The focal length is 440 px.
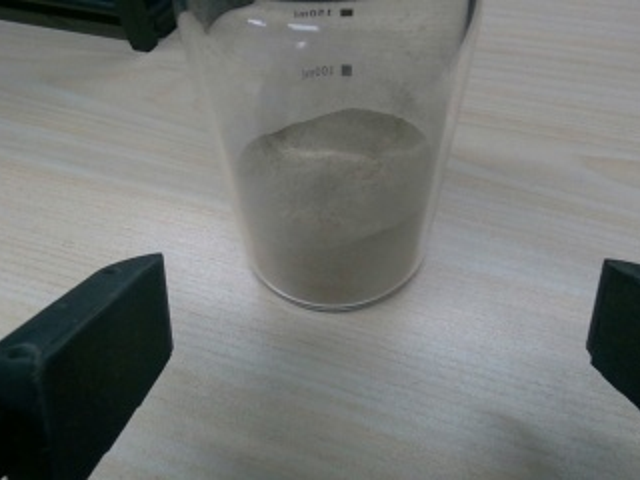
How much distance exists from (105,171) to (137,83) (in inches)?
2.46

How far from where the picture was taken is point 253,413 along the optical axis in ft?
0.388

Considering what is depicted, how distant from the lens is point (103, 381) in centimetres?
6.7

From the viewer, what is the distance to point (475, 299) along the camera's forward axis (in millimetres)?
137

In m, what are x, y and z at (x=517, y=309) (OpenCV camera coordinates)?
(0.062, 0.022, 0.134)

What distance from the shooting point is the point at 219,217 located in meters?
0.162

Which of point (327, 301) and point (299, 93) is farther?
point (327, 301)

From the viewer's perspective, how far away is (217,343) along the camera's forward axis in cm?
13.1

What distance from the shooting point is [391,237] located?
0.368 ft

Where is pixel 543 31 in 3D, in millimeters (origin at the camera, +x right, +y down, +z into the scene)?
(124, -116, 236)

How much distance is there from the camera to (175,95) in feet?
0.688

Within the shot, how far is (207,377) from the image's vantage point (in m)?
0.125

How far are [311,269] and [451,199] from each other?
2.82 inches

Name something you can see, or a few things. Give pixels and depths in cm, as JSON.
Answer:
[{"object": "jar", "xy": [339, 189], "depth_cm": 9.5}]

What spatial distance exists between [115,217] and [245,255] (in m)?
0.053

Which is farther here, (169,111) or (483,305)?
(169,111)

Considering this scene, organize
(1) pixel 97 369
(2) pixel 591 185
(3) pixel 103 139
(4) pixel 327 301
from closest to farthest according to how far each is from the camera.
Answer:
(1) pixel 97 369 < (4) pixel 327 301 < (2) pixel 591 185 < (3) pixel 103 139

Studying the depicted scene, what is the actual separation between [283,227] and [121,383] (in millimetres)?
51
